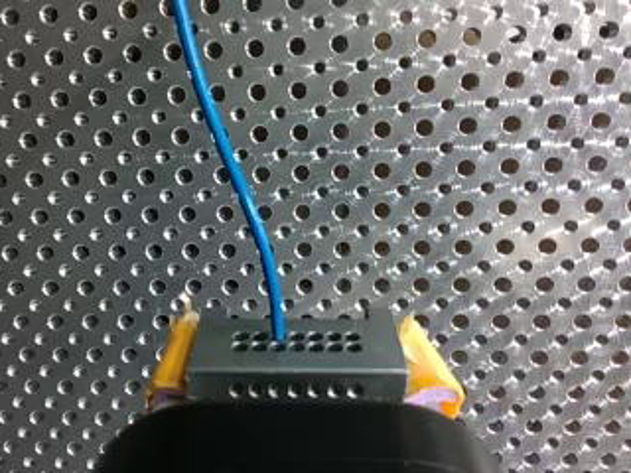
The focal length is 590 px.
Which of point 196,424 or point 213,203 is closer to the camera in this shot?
point 196,424

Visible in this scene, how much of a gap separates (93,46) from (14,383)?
7.69 inches

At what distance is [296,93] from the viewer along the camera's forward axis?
0.29m

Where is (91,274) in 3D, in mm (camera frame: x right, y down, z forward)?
(-121, 21, 317)

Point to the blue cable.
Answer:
(235,178)

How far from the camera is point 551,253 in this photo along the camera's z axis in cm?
30.1

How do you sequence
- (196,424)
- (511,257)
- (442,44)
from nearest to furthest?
(196,424) → (442,44) → (511,257)

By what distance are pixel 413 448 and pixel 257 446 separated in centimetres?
2.0

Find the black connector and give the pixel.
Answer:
(298,353)

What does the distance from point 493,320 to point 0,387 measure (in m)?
0.28

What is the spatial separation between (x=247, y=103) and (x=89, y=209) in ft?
0.33

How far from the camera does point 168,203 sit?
0.30 metres

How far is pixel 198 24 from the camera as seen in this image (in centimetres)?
28.3

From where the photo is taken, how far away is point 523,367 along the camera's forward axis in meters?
0.32

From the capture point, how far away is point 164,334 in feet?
1.06

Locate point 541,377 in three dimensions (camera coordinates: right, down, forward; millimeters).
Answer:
(118, 74, 316)

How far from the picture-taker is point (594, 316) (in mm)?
307

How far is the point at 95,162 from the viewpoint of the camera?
0.991 ft

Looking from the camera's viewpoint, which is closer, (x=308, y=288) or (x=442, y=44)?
(x=442, y=44)
